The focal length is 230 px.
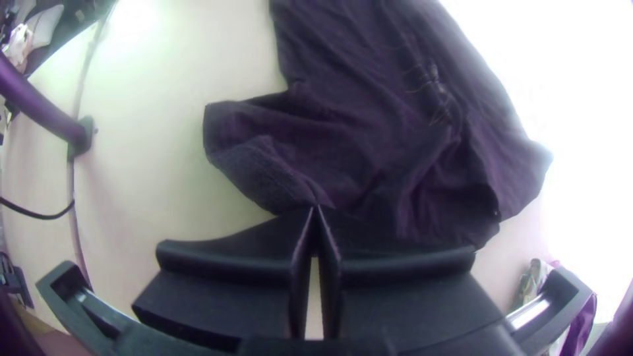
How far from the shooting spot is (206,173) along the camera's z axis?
0.592ft

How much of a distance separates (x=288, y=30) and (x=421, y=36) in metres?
0.204

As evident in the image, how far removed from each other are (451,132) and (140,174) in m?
0.325

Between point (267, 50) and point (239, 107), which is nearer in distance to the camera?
point (239, 107)

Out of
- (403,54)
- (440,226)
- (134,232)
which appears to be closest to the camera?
(134,232)

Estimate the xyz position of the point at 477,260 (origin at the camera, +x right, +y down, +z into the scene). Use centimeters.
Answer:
(19.6, 13.3, 20.1)

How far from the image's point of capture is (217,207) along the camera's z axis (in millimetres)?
173

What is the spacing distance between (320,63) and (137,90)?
0.212 metres

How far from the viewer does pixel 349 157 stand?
7.65 inches

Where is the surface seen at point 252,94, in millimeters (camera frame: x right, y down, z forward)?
(-63, -56, 212)

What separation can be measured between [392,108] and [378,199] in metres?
0.105

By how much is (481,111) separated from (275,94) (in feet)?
0.879

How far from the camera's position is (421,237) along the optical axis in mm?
191

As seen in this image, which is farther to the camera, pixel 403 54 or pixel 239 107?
pixel 403 54

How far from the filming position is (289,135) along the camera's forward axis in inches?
7.46

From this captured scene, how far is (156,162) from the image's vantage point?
17.2 centimetres

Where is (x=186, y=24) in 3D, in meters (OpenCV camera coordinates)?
(-0.171, -0.166, 0.227)

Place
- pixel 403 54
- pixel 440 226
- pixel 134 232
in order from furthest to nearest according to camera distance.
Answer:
1. pixel 403 54
2. pixel 440 226
3. pixel 134 232

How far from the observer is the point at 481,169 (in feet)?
0.653

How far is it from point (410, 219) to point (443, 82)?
190mm

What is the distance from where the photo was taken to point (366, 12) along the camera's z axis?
0.288 m

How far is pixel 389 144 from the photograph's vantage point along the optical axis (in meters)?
0.216

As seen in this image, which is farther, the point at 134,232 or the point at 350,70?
the point at 350,70
